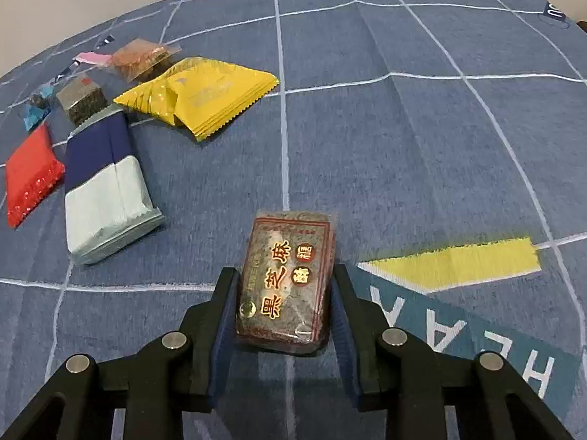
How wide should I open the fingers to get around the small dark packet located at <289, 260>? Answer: 30 mm
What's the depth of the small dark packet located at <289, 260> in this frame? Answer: 113 mm
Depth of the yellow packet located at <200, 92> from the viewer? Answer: 190 mm
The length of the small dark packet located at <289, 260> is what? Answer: 50 mm
